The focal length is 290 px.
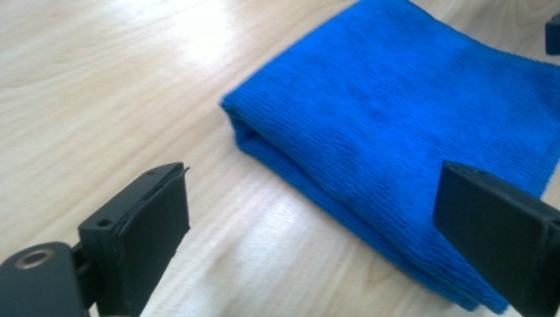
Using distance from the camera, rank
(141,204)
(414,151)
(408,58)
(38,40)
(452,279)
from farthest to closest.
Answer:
(38,40)
(408,58)
(414,151)
(452,279)
(141,204)

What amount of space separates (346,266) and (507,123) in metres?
0.111

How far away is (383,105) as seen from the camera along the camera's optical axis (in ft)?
0.471

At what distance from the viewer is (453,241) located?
0.085 metres

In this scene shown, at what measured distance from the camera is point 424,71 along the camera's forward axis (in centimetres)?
16.0

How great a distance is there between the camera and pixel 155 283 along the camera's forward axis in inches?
2.81

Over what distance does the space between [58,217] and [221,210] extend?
3.10 inches

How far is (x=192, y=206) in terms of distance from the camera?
14.1 cm

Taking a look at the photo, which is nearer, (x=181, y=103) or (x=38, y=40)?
(x=181, y=103)

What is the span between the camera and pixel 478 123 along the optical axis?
5.71 inches

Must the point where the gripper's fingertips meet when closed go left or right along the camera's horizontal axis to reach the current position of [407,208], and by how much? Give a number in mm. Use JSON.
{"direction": "right", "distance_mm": 42}

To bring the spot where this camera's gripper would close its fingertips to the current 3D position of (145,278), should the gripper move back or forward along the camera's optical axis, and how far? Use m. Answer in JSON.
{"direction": "back", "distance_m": 0.045}

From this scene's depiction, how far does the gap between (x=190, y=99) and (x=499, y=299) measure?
0.171 meters

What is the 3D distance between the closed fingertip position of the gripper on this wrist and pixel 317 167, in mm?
16

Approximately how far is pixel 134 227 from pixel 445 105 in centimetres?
15.5

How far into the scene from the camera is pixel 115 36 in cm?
20.5

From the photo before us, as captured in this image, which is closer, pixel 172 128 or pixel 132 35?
pixel 172 128

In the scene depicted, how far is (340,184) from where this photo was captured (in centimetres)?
12.5

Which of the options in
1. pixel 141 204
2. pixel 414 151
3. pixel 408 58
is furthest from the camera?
pixel 408 58

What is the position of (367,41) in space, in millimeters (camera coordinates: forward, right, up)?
(163, 51, 67)

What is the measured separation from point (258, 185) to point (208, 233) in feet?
0.110

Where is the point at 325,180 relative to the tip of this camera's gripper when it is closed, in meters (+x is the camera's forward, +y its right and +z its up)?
(0.015, 0.010, -0.003)

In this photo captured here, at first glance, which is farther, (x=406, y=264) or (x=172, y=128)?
(x=172, y=128)

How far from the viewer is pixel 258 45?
200 mm

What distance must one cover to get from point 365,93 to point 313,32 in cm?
4.8

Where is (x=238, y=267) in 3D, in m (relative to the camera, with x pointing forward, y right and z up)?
(0.127, -0.018, -0.049)

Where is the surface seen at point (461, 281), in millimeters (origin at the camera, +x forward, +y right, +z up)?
(107, 69, -47)
